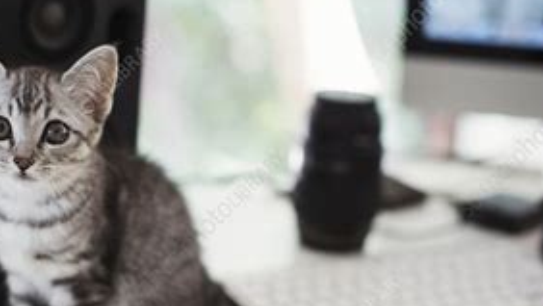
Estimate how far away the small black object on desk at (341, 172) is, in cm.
107.1
